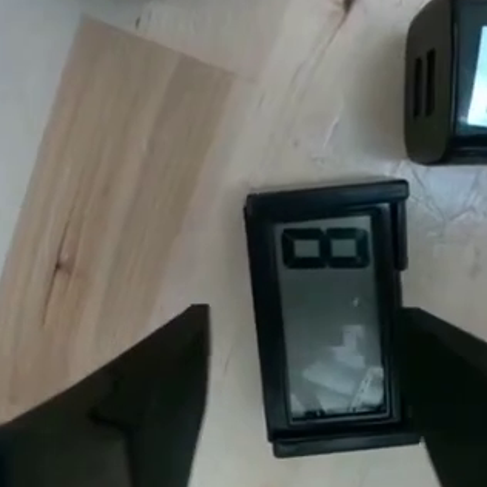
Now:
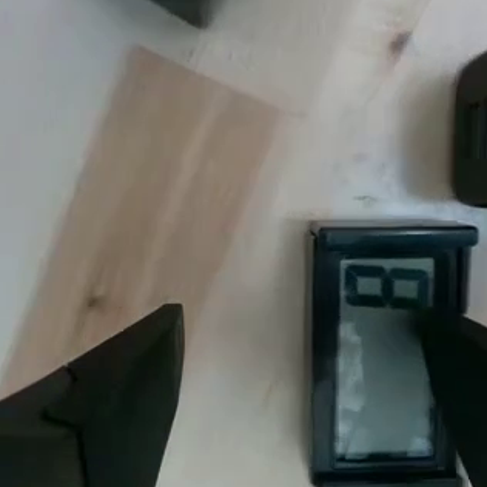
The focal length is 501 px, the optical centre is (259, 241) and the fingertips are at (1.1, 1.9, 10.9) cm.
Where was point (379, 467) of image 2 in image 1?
[333, 423]
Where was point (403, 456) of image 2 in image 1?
[355, 411]
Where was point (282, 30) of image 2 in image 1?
out of view
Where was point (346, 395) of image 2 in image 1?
[294, 355]
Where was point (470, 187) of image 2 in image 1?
[416, 144]
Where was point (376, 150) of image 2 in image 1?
[329, 111]
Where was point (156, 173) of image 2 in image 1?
[112, 143]
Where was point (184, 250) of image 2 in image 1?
[143, 217]
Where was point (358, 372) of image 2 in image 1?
[303, 332]
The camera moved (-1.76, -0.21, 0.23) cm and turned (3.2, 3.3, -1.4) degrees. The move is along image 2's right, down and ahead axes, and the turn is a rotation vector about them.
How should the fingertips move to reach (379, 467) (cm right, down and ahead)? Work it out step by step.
Match in image 1: (333, 423)
Lens distortion: small
Corrected for the turn = (333, 423) rotated by (-3.2, -3.3, 1.4) degrees = (300, 455)
Shift in x = 300 − 379 = -79 px
Pixels from centre = 300 − 259 = 41 px
Depth = (focal length × move right − pixels from centre × move ahead) ÷ shift = (501 × (-1.76) − 41 × 0.23) ÷ (-79) = (-881.76 − 9.43) ÷ (-79) = -891.19 ÷ (-79) = 11.3 cm
Right of the camera = (x − centre x) × depth ÷ focal length = (379 − 259) × 11.3 ÷ 501 = 2.7 cm
Down from the camera = (y − centre y) × depth ÷ focal length = (467 − 241) × 11.3 ÷ 501 = 5.1 cm
Offset = (right, down, depth) − fingertips = (2.7, 5.1, 11.3) − (1.1, 1.9, 10.9) = (1.6, 3.2, 0.4) cm
Between the fingers? no
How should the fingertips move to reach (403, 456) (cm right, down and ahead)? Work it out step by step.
Match in image 1: (355, 411)
Lens distortion: small
Corrected for the turn = (355, 411) rotated by (-3.2, -3.3, 1.4) degrees = (323, 443)
Shift in x = 323 − 403 = -80 px
Pixels from centre = 323 − 259 = 64 px
Depth = (focal length × move right − pixels from centre × move ahead) ÷ shift = (501 × (-1.76) − 64 × 0.23) ÷ (-80) = (-881.76 − 14.72) ÷ (-80) = -896.48 ÷ (-80) = 11.2 cm
Right of the camera = (x − centre x) × depth ÷ focal length = (403 − 259) × 11.2 ÷ 501 = 3.2 cm
Down from the camera = (y − centre y) × depth ÷ focal length = (456 − 241) × 11.2 ÷ 501 = 4.8 cm
Offset = (right, down, depth) − fingertips = (3.2, 4.8, 11.2) − (1.1, 1.9, 10.9) = (2.1, 2.9, 0.3) cm
Between the fingers? no
